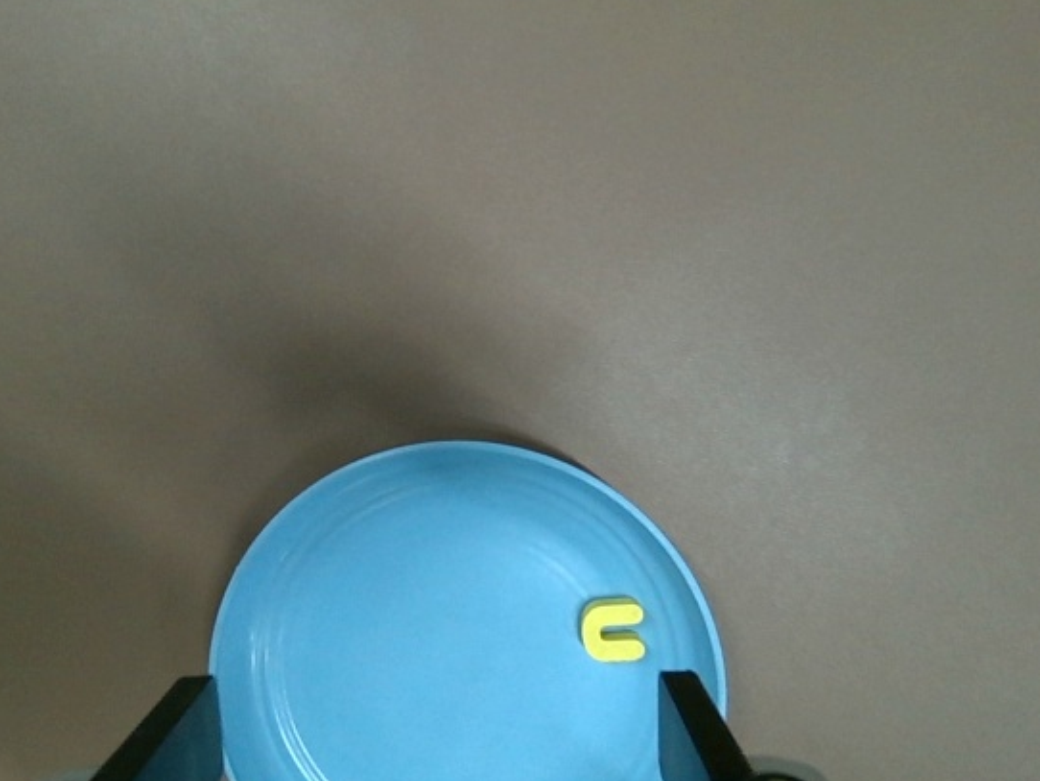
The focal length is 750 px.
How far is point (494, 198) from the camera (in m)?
0.289
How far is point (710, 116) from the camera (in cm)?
28.1
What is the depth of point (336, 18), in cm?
28.7
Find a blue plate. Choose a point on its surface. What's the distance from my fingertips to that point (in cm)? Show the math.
Where the fingertips would meet: at (440, 682), depth ≈ 16.4 cm
Blue plate: at (423, 716), depth ≈ 30.2 cm
Forward = object depth - fingertip depth = 30.2 - 16.4 = 13.8 cm
Right of the fingertips ≈ -1.6 cm
Down from the fingertips ≈ 6.5 cm
Total distance = √(forward² + right² + down²) = √(13.8² + (-1.6)² + 6.5²) = 15.3 cm
